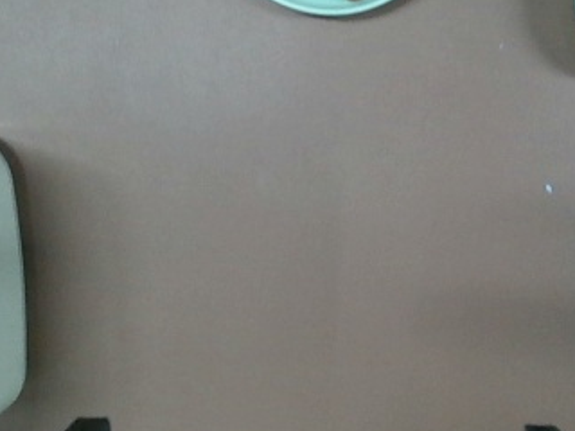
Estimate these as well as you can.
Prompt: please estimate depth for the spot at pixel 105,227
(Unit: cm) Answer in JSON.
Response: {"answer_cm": 62}

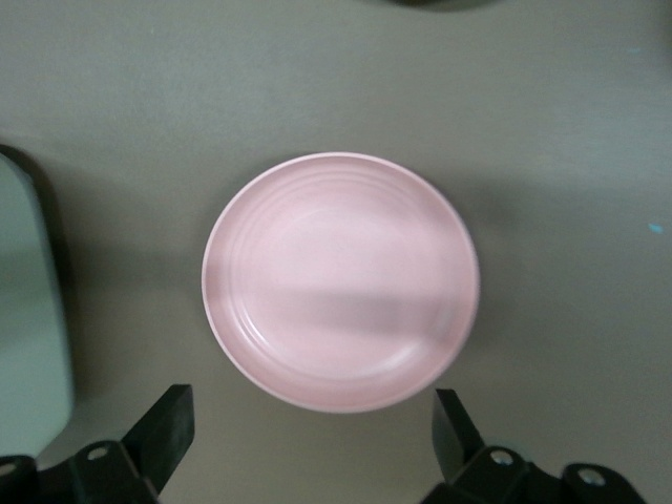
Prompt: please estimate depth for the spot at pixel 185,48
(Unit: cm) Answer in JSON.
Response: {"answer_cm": 28}

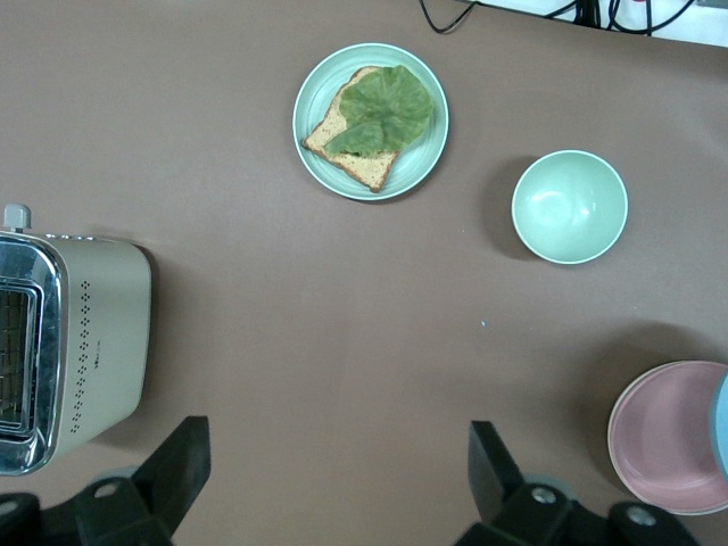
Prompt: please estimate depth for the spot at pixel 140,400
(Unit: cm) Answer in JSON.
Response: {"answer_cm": 62}

